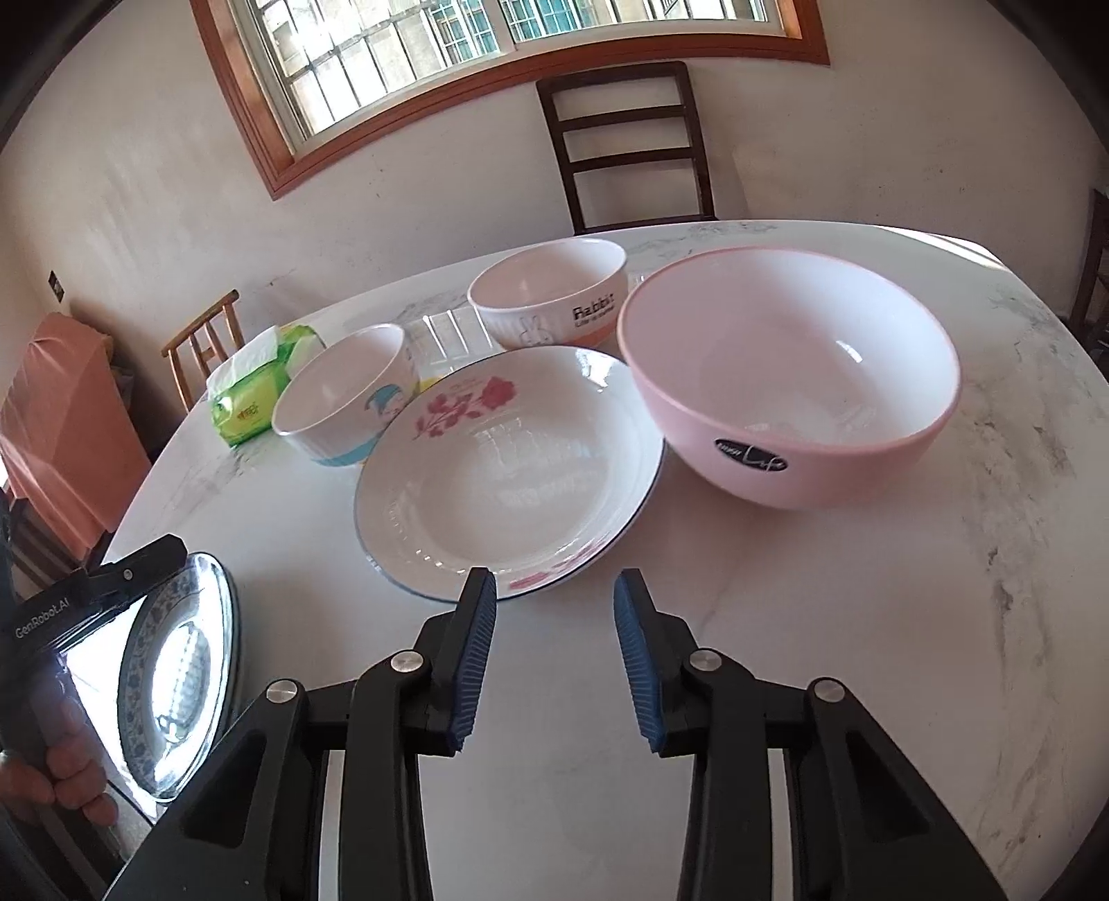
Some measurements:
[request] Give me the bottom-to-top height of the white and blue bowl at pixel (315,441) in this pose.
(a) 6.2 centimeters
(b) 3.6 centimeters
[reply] (a) 6.2 centimeters
